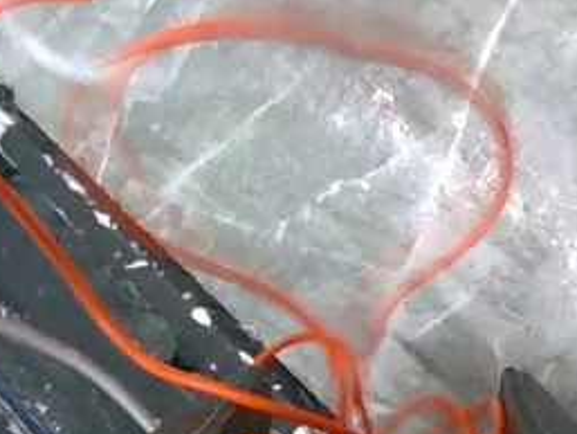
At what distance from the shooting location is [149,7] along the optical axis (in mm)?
216

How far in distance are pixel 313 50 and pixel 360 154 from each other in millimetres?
25

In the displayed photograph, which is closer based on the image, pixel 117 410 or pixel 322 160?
pixel 322 160

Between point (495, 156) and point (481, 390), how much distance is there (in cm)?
4.5

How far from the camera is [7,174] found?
24.7 cm

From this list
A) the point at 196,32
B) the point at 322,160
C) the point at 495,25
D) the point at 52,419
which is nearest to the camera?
the point at 495,25

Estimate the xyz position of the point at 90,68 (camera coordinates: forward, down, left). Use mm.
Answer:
(228, -36, 48)

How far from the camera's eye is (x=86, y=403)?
229 mm

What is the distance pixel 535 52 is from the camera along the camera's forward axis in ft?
0.519

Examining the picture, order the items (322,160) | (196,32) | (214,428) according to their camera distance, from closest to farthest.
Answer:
1. (214,428)
2. (322,160)
3. (196,32)

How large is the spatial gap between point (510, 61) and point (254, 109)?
0.197 feet

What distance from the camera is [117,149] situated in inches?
8.77

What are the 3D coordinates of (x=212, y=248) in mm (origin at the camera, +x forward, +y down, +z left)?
(205, 7, 17)

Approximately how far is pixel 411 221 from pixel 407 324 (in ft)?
0.068

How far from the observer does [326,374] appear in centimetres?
18.6

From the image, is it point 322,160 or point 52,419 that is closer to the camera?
point 322,160

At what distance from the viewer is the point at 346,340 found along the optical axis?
183 millimetres

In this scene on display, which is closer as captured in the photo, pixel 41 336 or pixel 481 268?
pixel 481 268

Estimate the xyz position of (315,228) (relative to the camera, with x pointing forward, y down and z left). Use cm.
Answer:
(18.7, 0.2, -0.6)

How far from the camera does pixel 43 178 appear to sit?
0.237 meters

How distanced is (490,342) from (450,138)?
4.0cm

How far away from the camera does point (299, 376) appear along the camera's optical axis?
19.0 centimetres

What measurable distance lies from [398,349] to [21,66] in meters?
0.131
